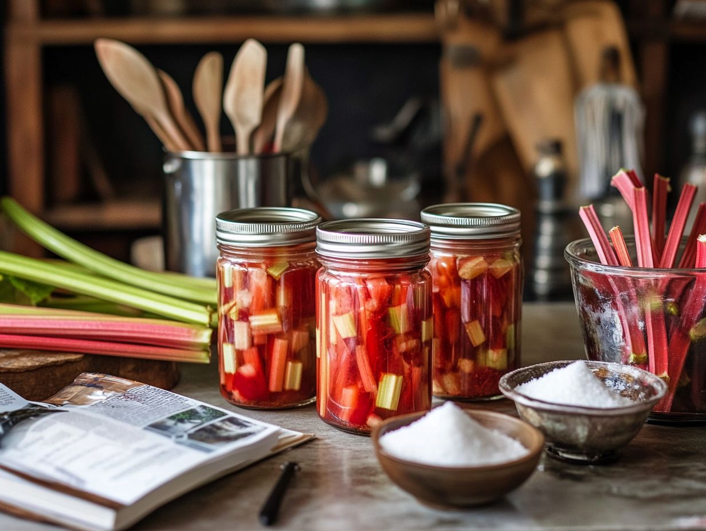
further back: the wooden bowl of sugar @ (457, 455) or the point at (97, 270) = The point at (97, 270)
larger camera distance the stainless steel utensil pot @ (213, 197) or the metal bowl of sugar @ (583, 420) = The stainless steel utensil pot
range to the salt pile @ (450, 442) = 84.6 cm
the point at (301, 307) depth (from camera) = 102.9 cm
the glass canning jar @ (373, 321) distance to camera = 94.9 cm
the point at (660, 350) distance to camera = 98.0 cm
the point at (195, 423) camera depth = 93.1 cm
